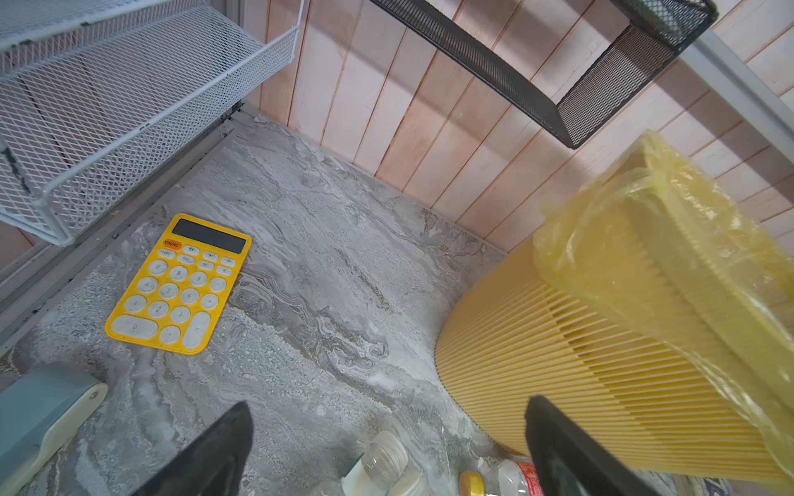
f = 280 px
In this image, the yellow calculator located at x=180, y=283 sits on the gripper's left.
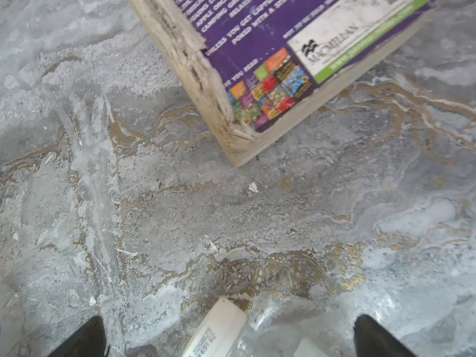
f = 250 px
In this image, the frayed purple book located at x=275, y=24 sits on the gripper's right.
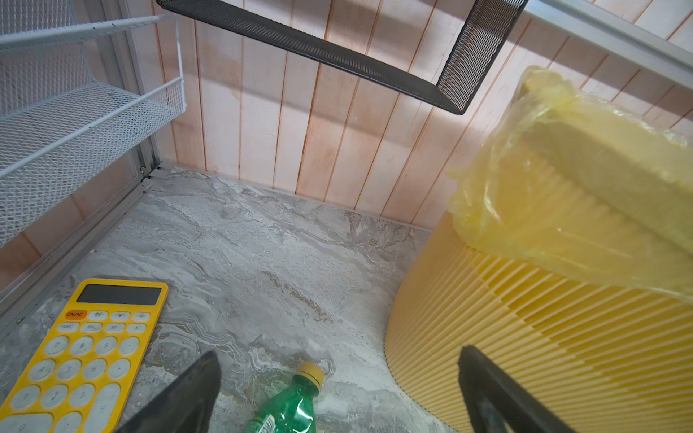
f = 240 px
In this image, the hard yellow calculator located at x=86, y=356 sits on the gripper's left.
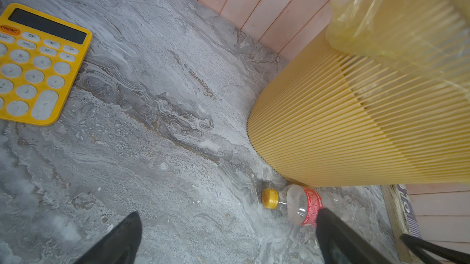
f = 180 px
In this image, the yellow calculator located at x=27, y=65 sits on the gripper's left.
